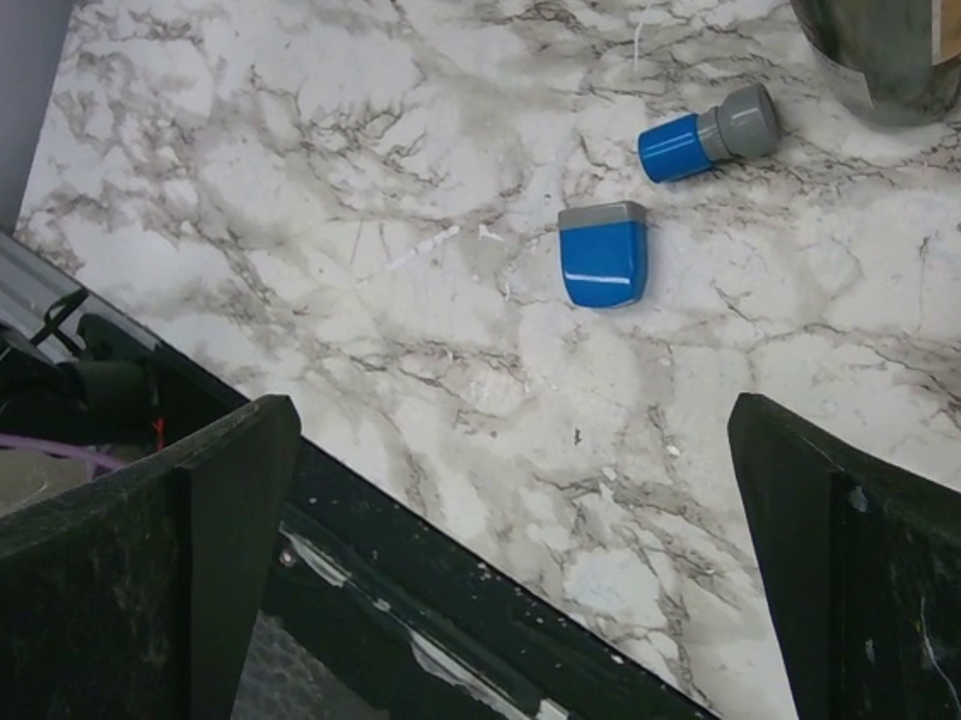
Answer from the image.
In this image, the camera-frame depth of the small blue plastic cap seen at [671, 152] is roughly 14 inches.
